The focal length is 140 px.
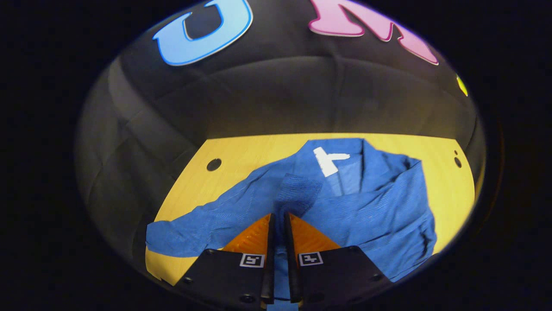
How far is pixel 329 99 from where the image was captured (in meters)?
0.305

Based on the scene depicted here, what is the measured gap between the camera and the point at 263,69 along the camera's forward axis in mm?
260

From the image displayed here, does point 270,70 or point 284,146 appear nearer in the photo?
point 270,70

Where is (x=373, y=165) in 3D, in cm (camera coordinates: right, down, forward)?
(23.0, 1.7, 27.1)

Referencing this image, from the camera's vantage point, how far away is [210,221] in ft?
0.808

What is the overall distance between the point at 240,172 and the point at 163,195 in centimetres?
60.6

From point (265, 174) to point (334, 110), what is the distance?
264 millimetres

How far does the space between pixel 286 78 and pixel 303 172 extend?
0.257 metres

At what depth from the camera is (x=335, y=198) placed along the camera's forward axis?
233 mm

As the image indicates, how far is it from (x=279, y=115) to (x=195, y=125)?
327 mm

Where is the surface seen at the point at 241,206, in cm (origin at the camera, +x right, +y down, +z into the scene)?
(-7.5, 11.3, 26.8)

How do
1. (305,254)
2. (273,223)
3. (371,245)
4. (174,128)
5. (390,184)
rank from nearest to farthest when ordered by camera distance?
(305,254) < (273,223) < (371,245) < (390,184) < (174,128)

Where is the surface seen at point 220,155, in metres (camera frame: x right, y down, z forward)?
(-0.193, -0.015, 0.443)

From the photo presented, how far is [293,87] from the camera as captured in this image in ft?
0.966

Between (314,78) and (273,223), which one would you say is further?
(314,78)

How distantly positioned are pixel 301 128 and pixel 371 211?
1.066 ft

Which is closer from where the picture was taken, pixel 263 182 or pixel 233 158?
pixel 263 182

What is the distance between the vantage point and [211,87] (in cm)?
30.9

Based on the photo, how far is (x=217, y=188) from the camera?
0.332 meters

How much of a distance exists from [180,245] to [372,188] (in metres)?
0.447

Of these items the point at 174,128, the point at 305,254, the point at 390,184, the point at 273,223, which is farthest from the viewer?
the point at 174,128

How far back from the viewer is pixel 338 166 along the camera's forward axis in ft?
0.988

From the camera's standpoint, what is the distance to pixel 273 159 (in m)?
0.376
